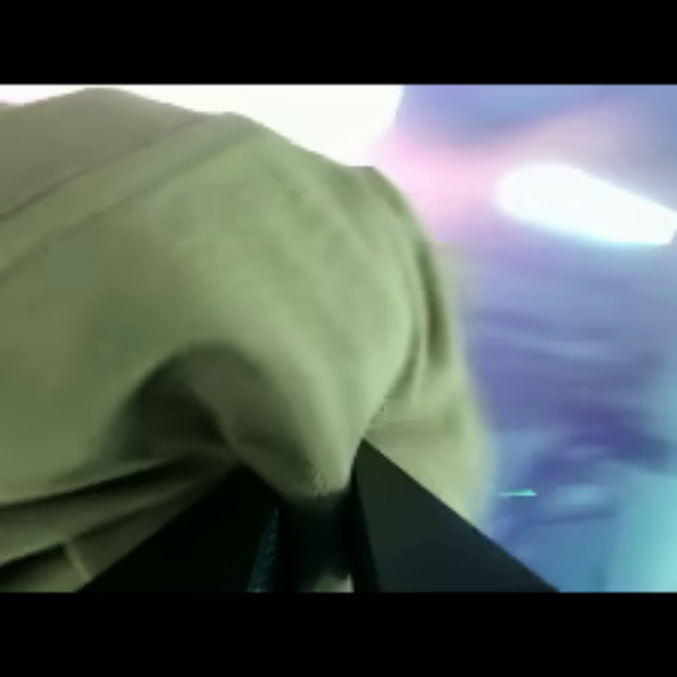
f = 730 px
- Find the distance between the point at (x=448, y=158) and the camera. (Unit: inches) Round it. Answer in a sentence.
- In this image, the depth of the point at (x=448, y=158) is roughly 13 in.
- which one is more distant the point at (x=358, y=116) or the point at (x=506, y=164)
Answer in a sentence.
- Of the pair the point at (x=358, y=116) and the point at (x=506, y=164), the one farther out is the point at (x=506, y=164).
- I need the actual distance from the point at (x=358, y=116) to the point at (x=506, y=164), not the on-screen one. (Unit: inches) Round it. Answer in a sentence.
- The distance from the point at (x=358, y=116) to the point at (x=506, y=164) is 4 in.
